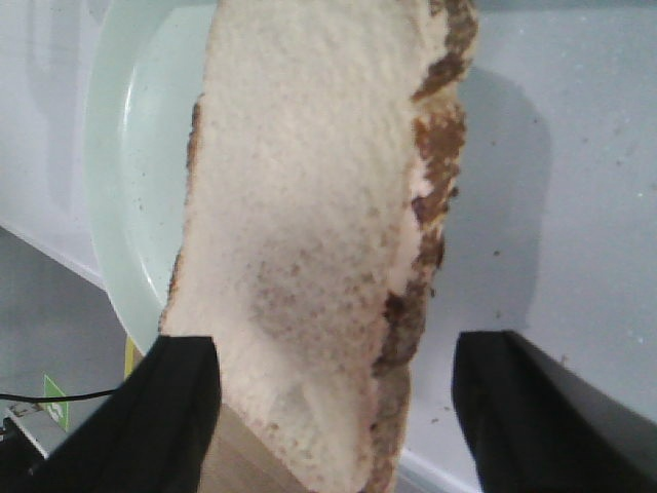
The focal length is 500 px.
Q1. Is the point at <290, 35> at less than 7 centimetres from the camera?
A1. no

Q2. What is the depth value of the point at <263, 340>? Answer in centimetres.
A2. Looks like 14.9 centimetres.

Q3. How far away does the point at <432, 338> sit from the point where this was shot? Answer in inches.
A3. Maybe 6.2 inches.

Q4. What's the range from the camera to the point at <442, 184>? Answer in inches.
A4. Estimated at 4.3 inches.

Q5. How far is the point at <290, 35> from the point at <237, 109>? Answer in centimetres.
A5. Roughly 3.0 centimetres.

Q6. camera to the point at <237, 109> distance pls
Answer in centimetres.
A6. That's 15.6 centimetres.

